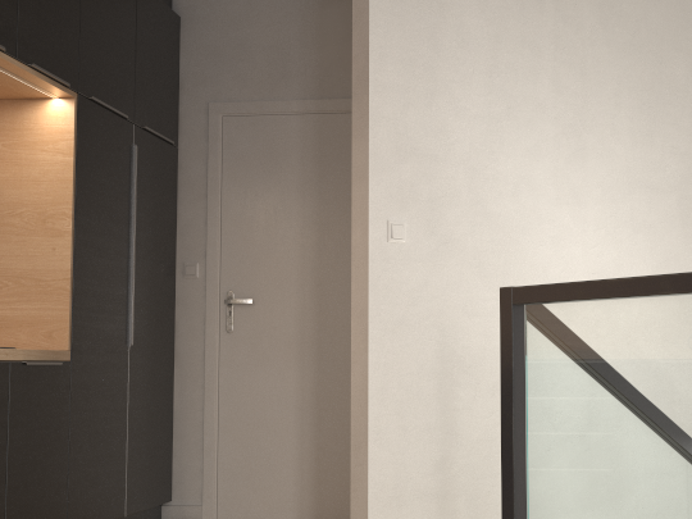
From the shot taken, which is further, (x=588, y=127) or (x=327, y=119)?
(x=327, y=119)

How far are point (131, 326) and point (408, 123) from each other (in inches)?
70.3

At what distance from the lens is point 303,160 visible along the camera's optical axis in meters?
5.80

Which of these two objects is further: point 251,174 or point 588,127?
point 251,174

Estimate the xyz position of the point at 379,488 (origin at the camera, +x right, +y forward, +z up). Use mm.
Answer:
(121, 4011, -809)

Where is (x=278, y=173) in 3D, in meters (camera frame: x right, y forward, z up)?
(-0.34, 5.82, 0.44)

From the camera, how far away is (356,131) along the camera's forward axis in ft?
13.7

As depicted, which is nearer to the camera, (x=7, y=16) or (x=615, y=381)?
(x=615, y=381)

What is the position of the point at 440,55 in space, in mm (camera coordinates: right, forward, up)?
(360, 4314, 776)

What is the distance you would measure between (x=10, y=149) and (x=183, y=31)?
1521 millimetres

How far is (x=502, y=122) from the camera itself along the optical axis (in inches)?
176

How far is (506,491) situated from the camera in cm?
310

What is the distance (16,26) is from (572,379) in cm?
250

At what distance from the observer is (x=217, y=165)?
19.3 ft

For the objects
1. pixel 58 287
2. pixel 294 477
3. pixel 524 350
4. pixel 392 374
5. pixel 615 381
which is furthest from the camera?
pixel 294 477

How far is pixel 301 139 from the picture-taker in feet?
19.1

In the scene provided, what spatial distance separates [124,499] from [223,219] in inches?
58.5

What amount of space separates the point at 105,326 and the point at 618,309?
9.09 feet

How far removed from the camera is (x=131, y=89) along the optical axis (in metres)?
5.32

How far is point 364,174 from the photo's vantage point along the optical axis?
411cm

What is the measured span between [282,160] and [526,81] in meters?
1.66

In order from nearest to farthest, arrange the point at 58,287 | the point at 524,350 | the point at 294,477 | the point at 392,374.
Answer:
the point at 524,350 < the point at 392,374 < the point at 58,287 < the point at 294,477

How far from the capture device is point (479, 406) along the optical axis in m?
4.30
